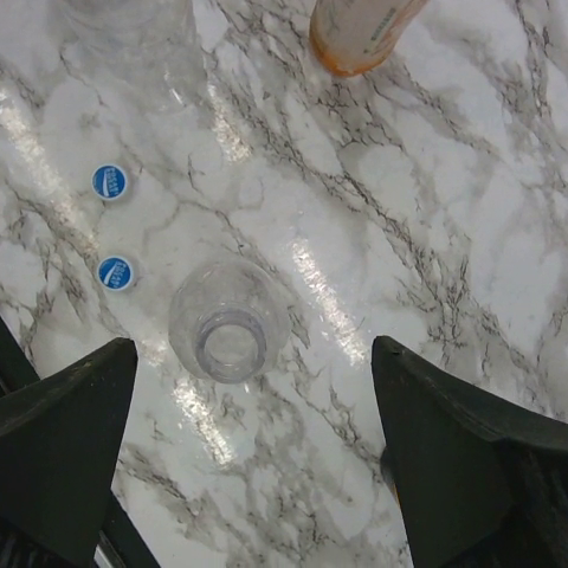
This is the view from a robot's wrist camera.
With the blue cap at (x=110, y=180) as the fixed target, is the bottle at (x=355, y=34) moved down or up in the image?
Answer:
down
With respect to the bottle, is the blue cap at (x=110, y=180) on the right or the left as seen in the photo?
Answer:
left
